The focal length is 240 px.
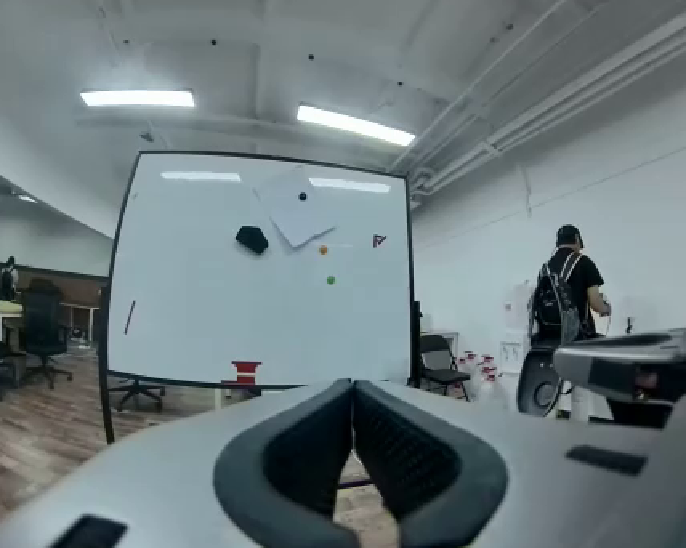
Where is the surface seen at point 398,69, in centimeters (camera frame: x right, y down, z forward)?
(64.3, -244.6, 230.7)

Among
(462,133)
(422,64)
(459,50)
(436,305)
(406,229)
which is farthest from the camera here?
(436,305)

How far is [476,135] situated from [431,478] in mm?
3913

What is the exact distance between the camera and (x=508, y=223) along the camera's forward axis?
259.1cm

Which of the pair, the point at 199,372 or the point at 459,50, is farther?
the point at 459,50

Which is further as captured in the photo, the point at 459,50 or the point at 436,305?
the point at 436,305

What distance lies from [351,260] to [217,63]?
319.8 cm

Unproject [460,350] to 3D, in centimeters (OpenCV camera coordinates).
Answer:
(162.7, 107.7, 310.0)

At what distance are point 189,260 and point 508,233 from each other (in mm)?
3183

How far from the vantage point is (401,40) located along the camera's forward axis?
192.6 cm

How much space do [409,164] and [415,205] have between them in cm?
91.4

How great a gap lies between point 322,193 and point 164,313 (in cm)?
77.6

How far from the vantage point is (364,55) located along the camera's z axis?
7.067ft

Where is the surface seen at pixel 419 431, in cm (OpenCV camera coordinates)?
(2.3, 5.0, 6.7)

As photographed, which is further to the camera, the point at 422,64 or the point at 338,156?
the point at 338,156

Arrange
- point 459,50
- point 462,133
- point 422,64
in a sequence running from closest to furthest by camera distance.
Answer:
1. point 459,50
2. point 422,64
3. point 462,133

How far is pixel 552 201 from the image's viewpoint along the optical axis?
2.054 m

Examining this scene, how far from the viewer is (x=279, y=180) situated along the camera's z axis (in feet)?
3.088

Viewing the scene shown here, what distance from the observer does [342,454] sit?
9.9cm

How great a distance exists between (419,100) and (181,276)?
3.479 metres

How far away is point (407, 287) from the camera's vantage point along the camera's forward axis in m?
1.007

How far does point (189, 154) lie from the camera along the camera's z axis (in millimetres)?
869

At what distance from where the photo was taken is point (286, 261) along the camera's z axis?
2.978 feet
